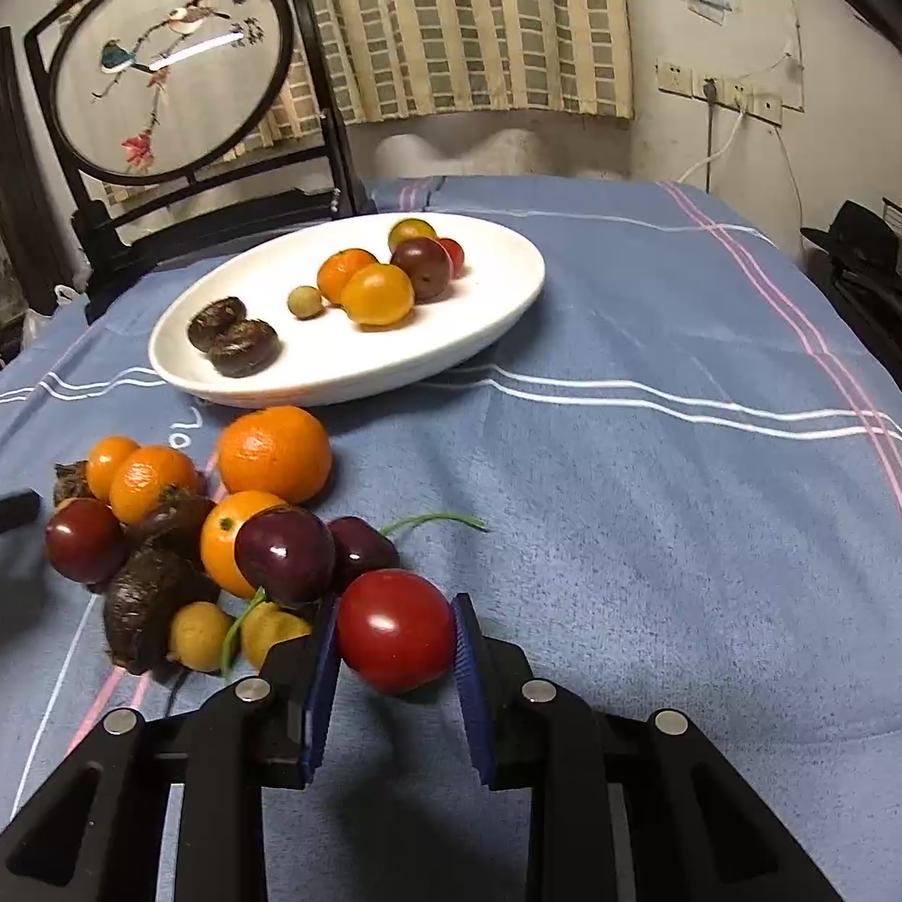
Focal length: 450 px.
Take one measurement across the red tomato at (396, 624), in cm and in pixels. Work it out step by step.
Real size ≈ 3.3 cm
Endpoints: (396, 568), (396, 694)
Size in pixels = 694 − 568 = 126 px
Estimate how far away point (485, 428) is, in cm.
19.0
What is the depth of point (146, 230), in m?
1.049
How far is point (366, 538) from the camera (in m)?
0.137
